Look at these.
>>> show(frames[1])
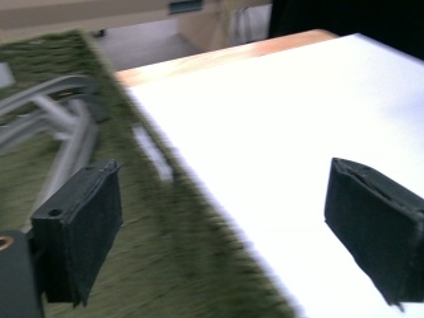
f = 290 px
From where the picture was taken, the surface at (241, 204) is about 30.1 centimeters away.
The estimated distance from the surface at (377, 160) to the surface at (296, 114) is 12.2 centimeters.
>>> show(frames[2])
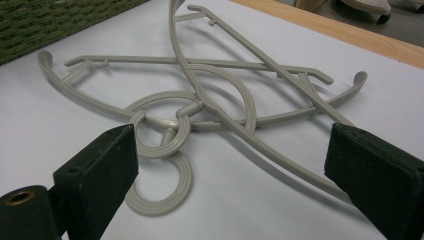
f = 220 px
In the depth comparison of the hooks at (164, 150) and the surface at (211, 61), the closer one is the hooks at (164, 150).
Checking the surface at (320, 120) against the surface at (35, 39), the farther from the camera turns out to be the surface at (35, 39).
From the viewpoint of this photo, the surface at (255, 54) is 29.0 centimeters away.
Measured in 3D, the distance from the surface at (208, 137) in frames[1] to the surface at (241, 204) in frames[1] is 11.2 centimeters.
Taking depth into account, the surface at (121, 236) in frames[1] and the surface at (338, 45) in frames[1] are 61.0 centimeters apart.
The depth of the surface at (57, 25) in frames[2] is 33.5 centimeters.
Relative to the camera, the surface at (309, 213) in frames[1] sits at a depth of 30.1 centimeters.
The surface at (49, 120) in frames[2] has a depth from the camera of 24.9 centimeters.
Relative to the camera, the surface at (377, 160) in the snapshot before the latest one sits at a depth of 37.2 centimeters.
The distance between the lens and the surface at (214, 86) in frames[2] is 27.4 centimeters.
